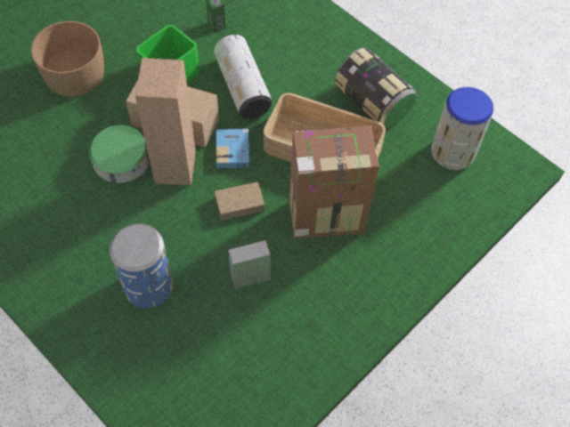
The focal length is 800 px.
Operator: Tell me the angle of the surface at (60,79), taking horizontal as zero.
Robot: 88°
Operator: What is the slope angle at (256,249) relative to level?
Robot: 0°
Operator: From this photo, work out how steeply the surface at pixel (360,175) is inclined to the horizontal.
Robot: 90°
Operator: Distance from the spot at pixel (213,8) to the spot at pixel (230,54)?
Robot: 0.10 meters
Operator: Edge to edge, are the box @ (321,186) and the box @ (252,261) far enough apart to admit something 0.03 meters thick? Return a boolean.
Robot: true
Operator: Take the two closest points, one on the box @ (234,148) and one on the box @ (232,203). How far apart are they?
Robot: 0.04 meters
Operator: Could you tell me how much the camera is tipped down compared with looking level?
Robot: 60°
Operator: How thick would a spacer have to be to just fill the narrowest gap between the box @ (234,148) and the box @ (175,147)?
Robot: 0.03 meters
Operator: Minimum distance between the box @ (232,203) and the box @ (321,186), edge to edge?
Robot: 0.04 meters
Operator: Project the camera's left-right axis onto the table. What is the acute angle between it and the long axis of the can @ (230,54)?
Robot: 70°
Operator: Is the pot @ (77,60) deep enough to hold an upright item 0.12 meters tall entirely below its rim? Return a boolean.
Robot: false
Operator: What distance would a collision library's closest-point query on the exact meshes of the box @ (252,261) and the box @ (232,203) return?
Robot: 0.09 meters
